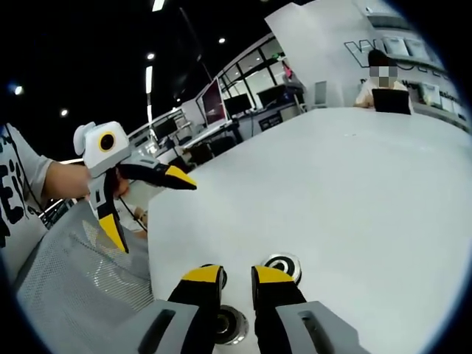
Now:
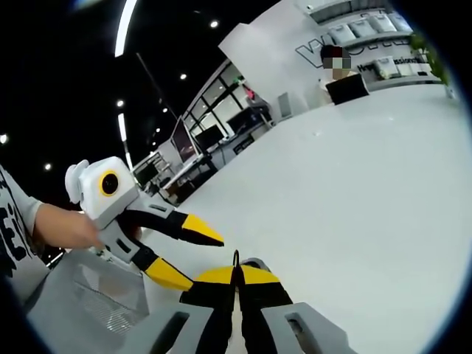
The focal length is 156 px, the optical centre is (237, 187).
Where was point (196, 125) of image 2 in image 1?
[225, 89]
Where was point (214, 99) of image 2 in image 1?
[248, 68]
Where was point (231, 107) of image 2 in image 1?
[264, 80]
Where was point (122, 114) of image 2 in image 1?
[150, 67]
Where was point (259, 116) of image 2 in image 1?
[292, 96]
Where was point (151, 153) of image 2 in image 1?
[174, 108]
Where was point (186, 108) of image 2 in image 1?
[219, 71]
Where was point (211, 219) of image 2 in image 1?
[233, 193]
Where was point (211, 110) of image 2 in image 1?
[243, 79]
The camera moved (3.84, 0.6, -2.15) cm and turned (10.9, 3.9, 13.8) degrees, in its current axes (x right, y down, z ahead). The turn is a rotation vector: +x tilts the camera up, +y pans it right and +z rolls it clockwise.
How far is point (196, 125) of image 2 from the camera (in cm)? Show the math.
In image 1: (225, 89)
Lens distortion: too large to triangulate
Depth ~ 436.0 cm
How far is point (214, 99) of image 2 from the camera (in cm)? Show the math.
In image 1: (248, 68)
Lens distortion: too large to triangulate
Depth ~ 362.7 cm
